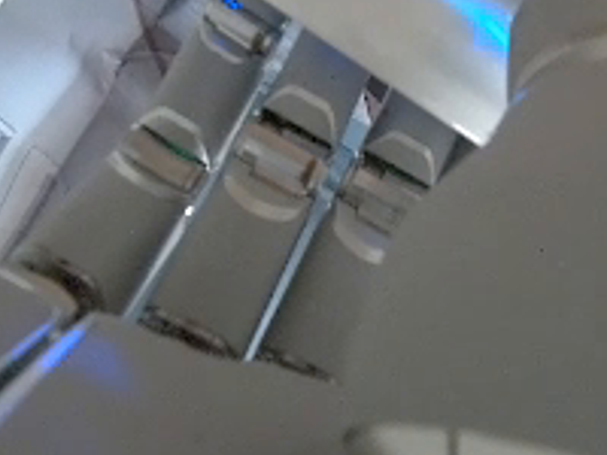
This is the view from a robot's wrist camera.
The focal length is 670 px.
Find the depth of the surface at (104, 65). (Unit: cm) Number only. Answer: 55.8
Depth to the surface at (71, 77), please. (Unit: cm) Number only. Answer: 54.1
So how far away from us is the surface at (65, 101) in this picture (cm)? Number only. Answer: 55.1
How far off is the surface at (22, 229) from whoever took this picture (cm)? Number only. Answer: 59.7
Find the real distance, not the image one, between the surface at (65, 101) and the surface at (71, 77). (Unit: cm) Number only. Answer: 2.0
